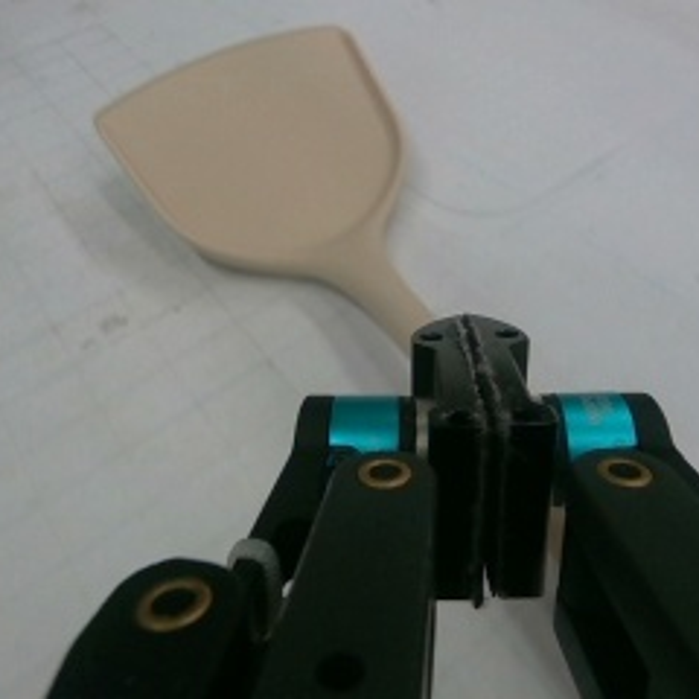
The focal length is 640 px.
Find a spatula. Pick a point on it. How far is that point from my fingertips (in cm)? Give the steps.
Where the fingertips would meet: pixel (448, 385), depth ≈ 11.2 cm
Spatula: pixel (254, 138), depth ≈ 22.4 cm
Forward = object depth - fingertip depth = 22.4 - 11.2 = 11.2 cm
Right of the fingertips ≈ -6.0 cm
Down from the fingertips ≈ -8.1 cm
Distance = √(forward² + right² + down²) = √(11.2² + (-6.0)² + (-8.1)²) = 15.1 cm
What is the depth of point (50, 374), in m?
0.193
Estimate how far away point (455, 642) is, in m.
0.138
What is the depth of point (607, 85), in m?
0.264
